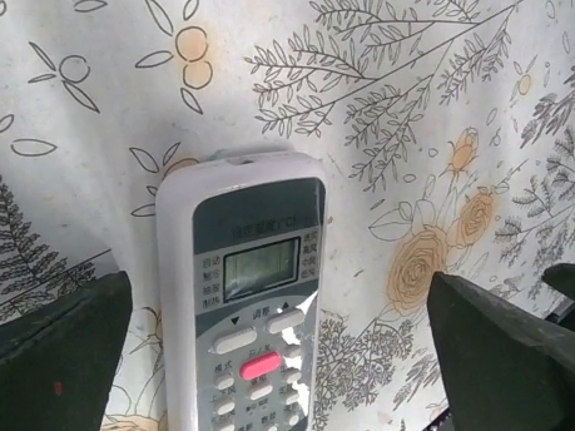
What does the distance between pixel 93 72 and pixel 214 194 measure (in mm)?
42

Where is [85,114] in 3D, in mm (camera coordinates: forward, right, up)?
(131, -49, 25)

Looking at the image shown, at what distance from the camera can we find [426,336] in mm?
263

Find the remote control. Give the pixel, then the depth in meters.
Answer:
(246, 327), 0.163 meters

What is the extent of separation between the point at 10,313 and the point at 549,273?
0.19m

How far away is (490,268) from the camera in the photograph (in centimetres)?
28.1

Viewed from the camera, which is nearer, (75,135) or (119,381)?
(75,135)

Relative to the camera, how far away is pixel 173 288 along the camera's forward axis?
0.15 meters

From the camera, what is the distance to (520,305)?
1.045ft

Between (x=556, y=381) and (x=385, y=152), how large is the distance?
5.16 inches

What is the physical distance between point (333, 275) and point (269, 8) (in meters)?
0.10

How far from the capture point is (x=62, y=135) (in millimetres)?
130

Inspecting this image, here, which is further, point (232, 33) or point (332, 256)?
point (332, 256)

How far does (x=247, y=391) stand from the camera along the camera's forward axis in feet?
0.56

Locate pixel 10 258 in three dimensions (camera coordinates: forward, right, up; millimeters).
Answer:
(131, -68, -11)

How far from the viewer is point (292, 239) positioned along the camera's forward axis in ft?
0.54

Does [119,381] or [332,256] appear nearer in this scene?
[119,381]

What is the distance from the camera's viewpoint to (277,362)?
0.571 feet
